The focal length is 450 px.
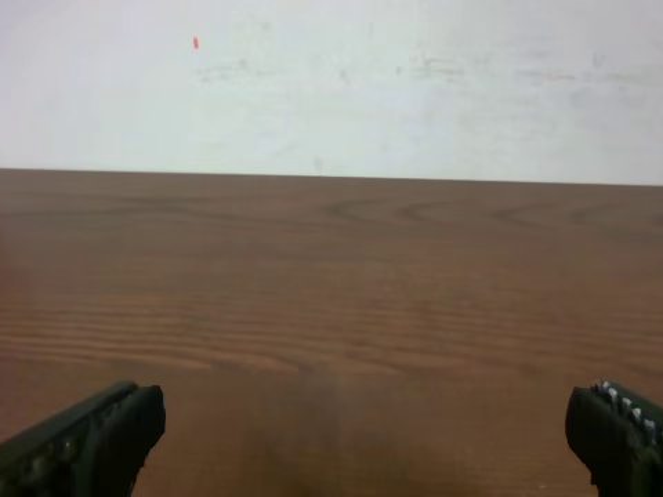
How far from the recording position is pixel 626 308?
0.368 m

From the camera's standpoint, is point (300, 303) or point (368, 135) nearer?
point (300, 303)

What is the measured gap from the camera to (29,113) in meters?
0.611

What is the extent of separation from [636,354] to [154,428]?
1.164ft

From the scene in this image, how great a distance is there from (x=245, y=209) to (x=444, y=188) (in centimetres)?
25.4

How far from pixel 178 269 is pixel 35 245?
163 millimetres

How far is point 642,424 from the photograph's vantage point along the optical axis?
70 millimetres

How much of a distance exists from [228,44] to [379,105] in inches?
7.57

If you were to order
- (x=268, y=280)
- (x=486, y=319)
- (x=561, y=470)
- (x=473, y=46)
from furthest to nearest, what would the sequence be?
(x=473, y=46) > (x=268, y=280) > (x=486, y=319) > (x=561, y=470)

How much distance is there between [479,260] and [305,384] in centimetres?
22.3

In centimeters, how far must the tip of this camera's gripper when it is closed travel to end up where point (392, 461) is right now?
18.9

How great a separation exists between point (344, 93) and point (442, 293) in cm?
29.5

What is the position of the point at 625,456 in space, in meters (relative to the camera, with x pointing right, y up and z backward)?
(0.050, -0.035, -0.071)

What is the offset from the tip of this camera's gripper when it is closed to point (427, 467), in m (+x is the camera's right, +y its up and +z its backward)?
(0.049, -0.093, -0.160)

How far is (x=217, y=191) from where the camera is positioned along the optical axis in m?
0.580

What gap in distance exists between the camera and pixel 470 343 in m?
0.338

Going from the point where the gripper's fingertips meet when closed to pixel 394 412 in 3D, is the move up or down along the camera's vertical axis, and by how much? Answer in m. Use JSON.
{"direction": "down", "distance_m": 0.072}

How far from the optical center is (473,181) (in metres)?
0.597

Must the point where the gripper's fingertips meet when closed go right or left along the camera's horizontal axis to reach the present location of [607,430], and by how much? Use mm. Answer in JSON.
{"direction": "right", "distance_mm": 42}

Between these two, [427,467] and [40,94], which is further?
[40,94]

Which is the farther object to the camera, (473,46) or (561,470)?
(473,46)

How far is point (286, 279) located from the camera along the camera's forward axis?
1.364 ft

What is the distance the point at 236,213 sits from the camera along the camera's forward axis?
1.731 feet

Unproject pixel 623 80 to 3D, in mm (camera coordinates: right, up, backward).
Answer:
(355, 204, -514)

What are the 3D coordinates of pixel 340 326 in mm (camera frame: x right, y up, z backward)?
(8, -62, -360)

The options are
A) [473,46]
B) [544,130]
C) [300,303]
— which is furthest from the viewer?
[544,130]

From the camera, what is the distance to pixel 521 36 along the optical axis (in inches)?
19.75
